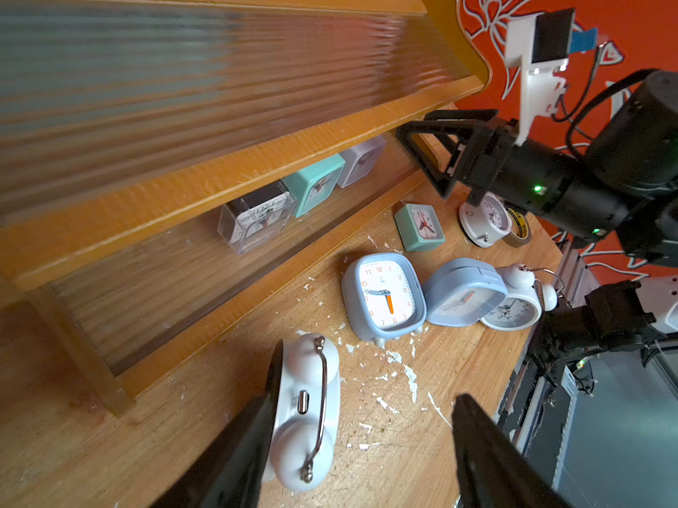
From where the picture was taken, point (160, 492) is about 8.3 in away.
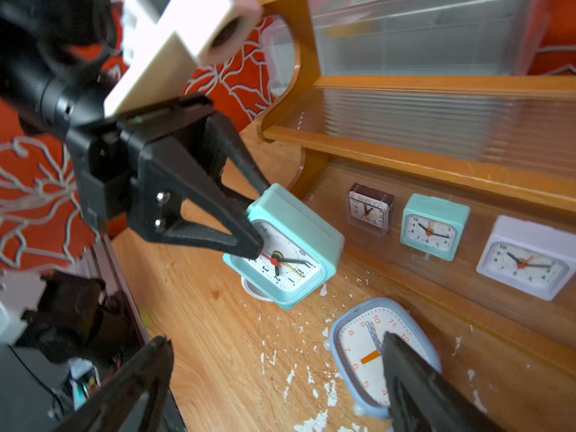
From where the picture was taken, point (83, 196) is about 4.9 in away.
